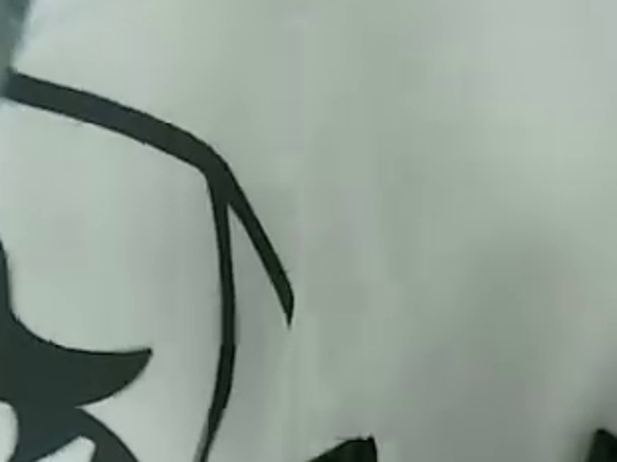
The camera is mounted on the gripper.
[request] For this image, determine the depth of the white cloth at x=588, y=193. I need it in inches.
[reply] 5.3 inches
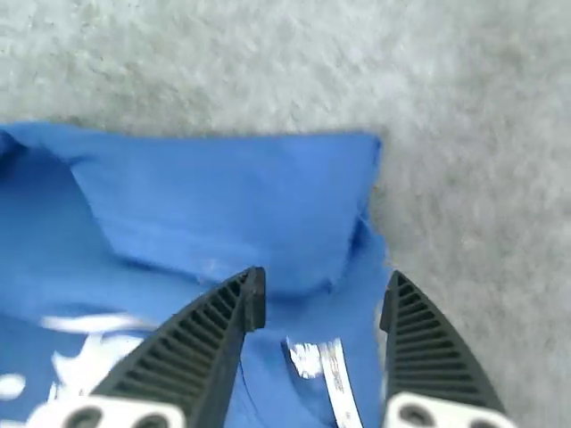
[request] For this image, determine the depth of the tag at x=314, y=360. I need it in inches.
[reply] 6.6 inches
